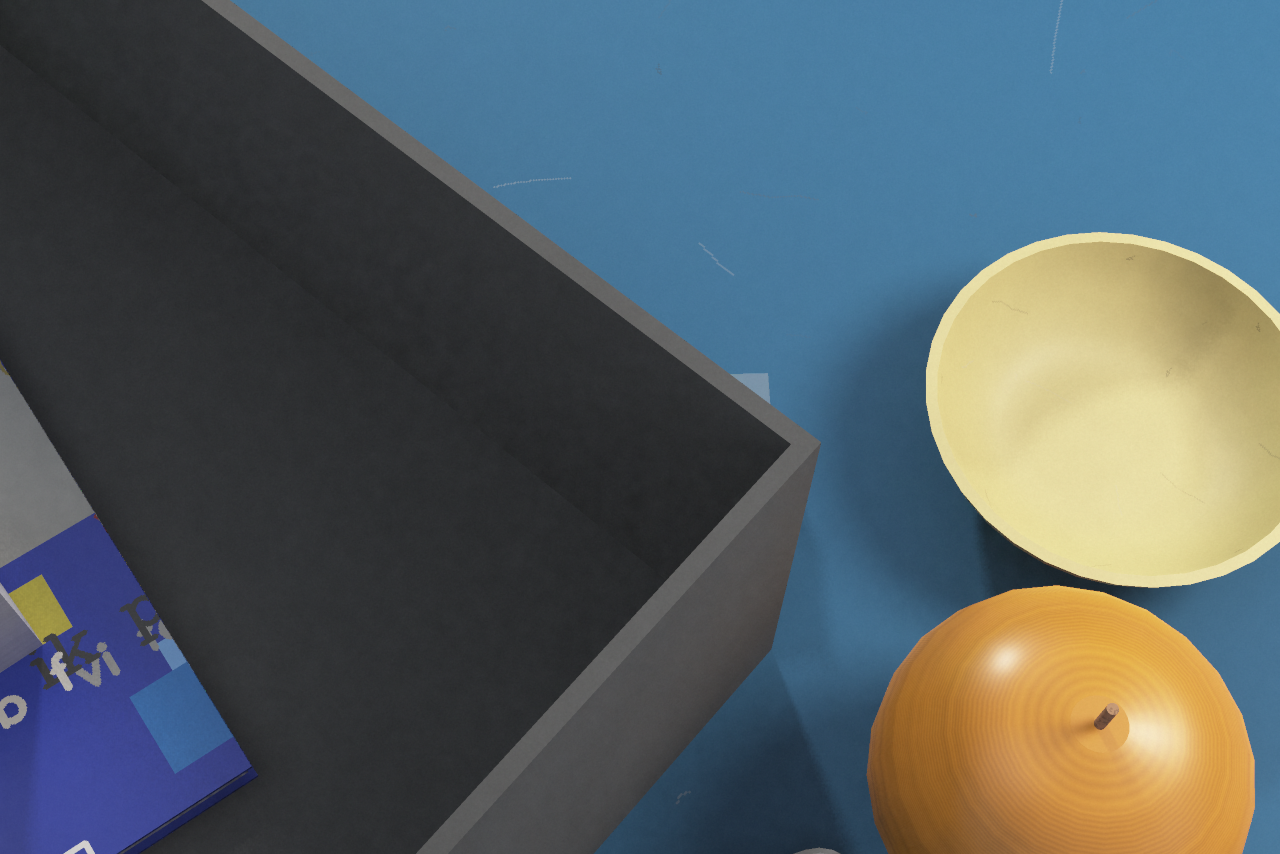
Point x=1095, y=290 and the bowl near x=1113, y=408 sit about 3.3 centimeters from each other.
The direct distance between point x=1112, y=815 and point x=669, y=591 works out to 10.5 centimeters.
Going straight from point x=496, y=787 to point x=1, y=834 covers 16.5 centimeters.
